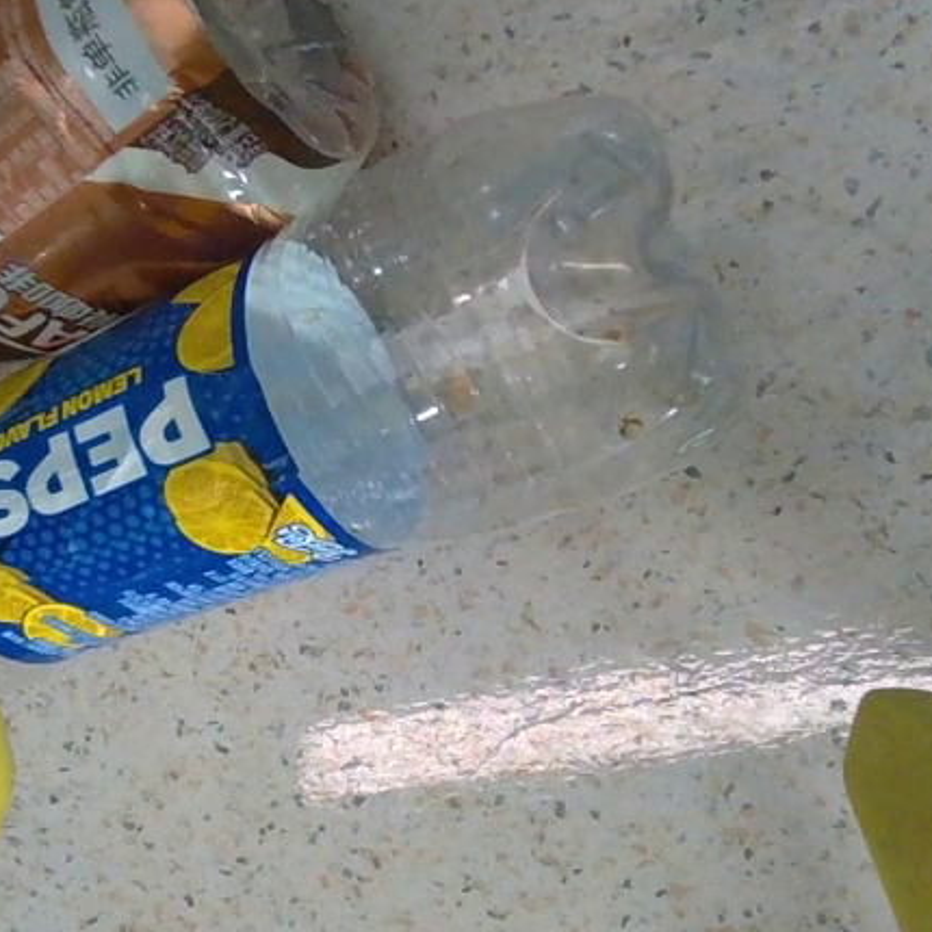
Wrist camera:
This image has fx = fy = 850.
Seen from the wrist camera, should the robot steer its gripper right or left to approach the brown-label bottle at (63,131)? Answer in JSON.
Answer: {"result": "left"}
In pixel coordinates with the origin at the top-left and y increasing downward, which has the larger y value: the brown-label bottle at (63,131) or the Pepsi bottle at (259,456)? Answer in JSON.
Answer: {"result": "the Pepsi bottle"}
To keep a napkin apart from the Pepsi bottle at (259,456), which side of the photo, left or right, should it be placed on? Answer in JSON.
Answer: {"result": "right"}
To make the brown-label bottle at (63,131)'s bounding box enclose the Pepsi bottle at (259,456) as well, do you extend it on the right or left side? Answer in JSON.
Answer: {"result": "right"}
